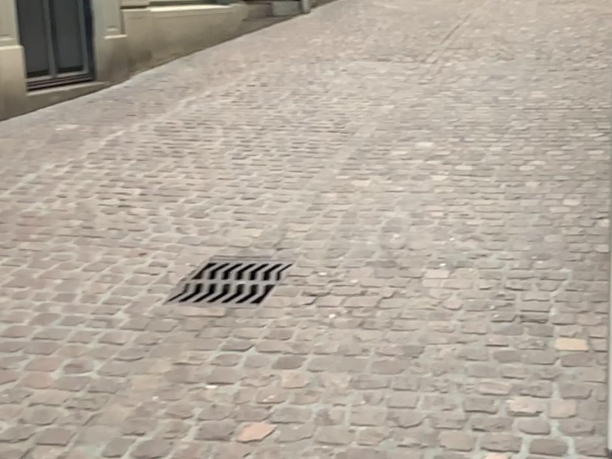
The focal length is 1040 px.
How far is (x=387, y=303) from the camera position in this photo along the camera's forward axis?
12.3ft

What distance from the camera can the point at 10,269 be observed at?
172 inches

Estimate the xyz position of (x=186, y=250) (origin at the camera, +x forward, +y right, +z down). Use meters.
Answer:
(4.49, -0.51, 0.09)

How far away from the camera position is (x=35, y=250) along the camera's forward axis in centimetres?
459

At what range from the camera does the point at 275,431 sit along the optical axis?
291cm

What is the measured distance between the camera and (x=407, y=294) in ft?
12.5

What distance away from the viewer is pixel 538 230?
4.40m

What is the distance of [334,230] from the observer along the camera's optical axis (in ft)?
15.1

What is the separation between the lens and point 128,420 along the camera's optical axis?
3033 millimetres

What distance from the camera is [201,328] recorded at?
3.66 meters
